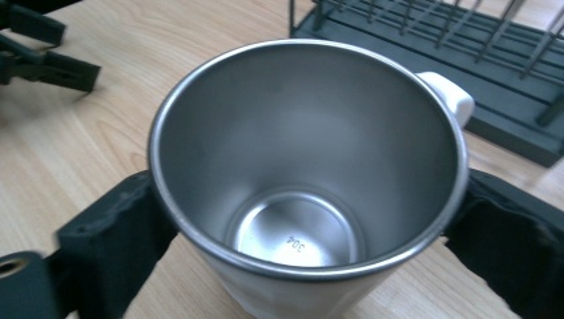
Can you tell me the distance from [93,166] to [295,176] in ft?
0.49

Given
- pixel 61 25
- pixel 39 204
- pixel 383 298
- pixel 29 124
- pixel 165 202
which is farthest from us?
pixel 61 25

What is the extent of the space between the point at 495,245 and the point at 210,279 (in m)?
0.13

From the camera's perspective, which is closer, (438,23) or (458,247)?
(458,247)

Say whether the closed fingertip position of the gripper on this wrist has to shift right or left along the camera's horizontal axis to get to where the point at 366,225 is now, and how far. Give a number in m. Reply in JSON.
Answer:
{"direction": "right", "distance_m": 0.027}

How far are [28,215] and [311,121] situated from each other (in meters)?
0.19

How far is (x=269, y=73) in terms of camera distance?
0.370 feet

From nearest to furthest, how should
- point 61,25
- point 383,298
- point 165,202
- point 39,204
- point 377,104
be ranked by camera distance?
1. point 165,202
2. point 377,104
3. point 383,298
4. point 39,204
5. point 61,25

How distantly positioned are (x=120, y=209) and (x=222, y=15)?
0.32 meters

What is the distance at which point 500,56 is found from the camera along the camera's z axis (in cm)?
22.1

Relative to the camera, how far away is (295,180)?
0.15 meters

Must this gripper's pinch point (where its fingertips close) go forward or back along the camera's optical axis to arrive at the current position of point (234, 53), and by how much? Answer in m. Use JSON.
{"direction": "back", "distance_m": 0.024}

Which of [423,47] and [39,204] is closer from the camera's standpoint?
[39,204]

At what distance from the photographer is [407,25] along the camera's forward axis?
25.2 cm

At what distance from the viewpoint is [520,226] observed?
0.205 ft

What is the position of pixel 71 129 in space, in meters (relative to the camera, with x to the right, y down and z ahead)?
(-0.164, -0.023, 0.224)

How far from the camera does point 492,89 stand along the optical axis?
0.692ft

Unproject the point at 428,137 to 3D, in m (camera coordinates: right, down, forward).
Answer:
(0.041, -0.006, 0.080)

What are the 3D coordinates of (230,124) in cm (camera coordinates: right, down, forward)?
(-2.1, -1.4, 11.8)

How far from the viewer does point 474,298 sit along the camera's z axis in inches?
5.71

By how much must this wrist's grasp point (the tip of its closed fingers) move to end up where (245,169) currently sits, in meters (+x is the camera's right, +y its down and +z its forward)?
(-0.025, -0.002, 0.014)

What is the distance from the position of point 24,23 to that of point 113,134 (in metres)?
0.16

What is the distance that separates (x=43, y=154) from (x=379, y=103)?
23.4 cm

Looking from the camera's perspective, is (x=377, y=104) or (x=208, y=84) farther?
(x=377, y=104)

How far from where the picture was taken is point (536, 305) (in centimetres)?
6.1

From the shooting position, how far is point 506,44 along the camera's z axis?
225 millimetres

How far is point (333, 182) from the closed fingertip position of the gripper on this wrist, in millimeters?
30
